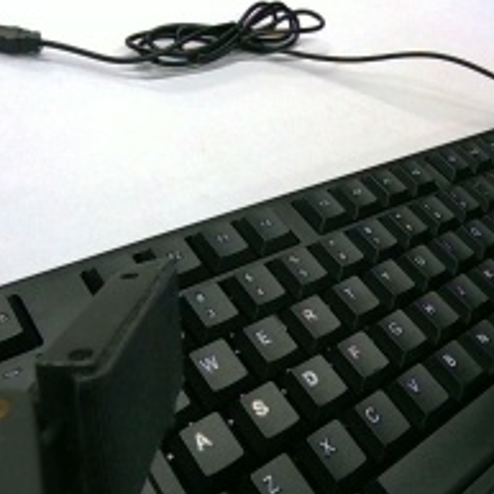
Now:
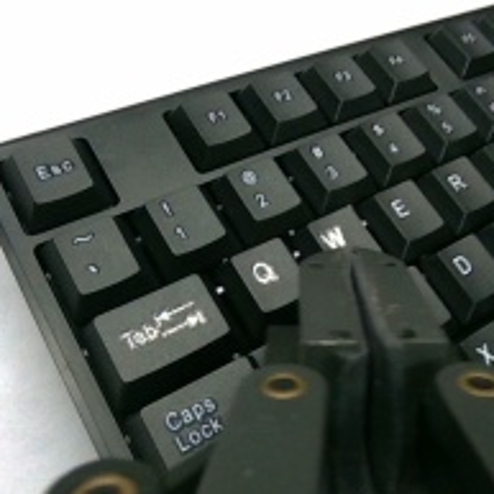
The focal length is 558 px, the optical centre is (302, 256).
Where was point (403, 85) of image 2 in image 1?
[269, 243]
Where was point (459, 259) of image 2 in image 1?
[308, 374]
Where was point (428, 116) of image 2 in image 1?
[289, 265]
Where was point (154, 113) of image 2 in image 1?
[73, 274]
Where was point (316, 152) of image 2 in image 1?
[199, 297]
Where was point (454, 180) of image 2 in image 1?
[307, 313]
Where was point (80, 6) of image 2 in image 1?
[21, 186]
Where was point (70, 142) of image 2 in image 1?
[6, 299]
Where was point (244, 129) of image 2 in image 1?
hidden
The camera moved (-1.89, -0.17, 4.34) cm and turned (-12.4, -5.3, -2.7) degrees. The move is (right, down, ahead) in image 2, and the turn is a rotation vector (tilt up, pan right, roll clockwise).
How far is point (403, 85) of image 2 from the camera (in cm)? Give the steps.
Match in image 1: (269, 243)
Lens distortion: small
Without the rotation = (269, 243) rotated by (12.4, 5.3, 2.7) degrees = (324, 119)
Parallax in x = 324 − 403 = -79 px
Pixels from centre = 324 − 302 = 22 px
Depth = (focal length × move right − pixels from centre × move ahead) ÷ parallax = (558 × (-1.89) − 22 × 4.34) ÷ (-79) = (-1054.62 − 95.48) ÷ (-79) = -1150.1 ÷ (-79) = 14.6 cm
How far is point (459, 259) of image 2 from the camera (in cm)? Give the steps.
Match in image 1: (308, 374)
Lens distortion: small
Without the rotation = (308, 374) rotated by (12.4, 5.3, 2.7) degrees = (357, 253)
Parallax in x = 357 − 459 = -102 px
Pixels from centre = 357 − 302 = 55 px
Depth = (focal length × move right − pixels from centre × move ahead) ÷ parallax = (558 × (-1.89) − 55 × 4.34) ÷ (-102) = (-1054.62 − 238.7) ÷ (-102) = -1293.32 ÷ (-102) = 12.7 cm
